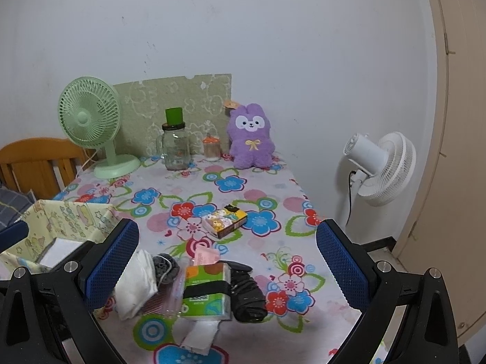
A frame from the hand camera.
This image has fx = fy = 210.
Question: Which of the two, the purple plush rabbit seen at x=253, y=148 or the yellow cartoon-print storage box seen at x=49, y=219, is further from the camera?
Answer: the purple plush rabbit

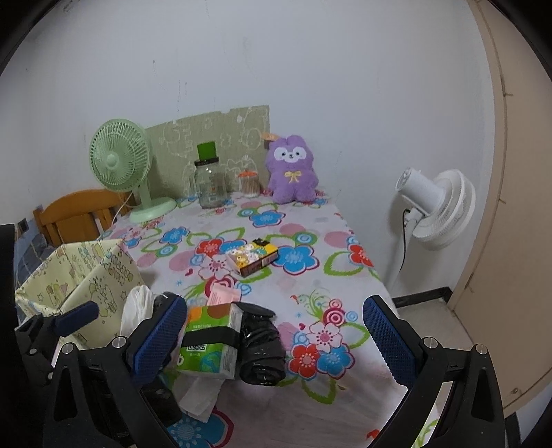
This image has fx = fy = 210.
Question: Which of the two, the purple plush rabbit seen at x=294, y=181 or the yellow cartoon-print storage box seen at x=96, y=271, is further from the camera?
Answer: the purple plush rabbit

